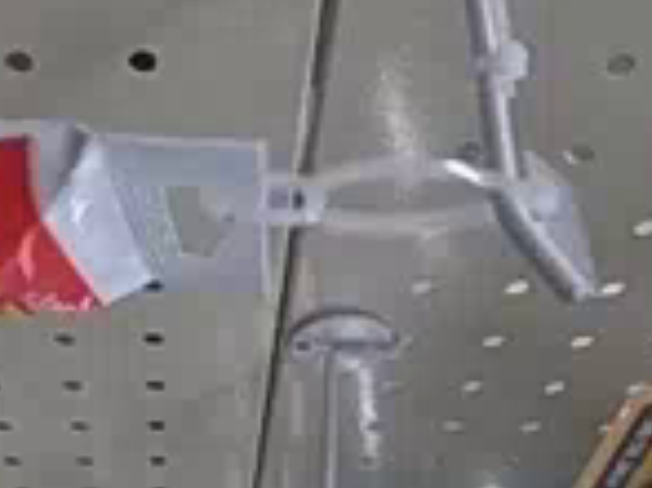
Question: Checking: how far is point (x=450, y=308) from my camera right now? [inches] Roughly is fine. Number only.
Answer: 12

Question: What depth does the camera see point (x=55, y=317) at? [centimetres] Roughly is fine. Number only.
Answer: 29

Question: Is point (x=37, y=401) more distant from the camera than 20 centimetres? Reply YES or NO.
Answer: YES

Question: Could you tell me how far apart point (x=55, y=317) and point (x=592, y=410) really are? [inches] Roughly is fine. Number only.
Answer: 8

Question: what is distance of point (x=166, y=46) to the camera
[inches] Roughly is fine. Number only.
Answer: 9

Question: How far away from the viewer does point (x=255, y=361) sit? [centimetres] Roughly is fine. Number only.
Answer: 32

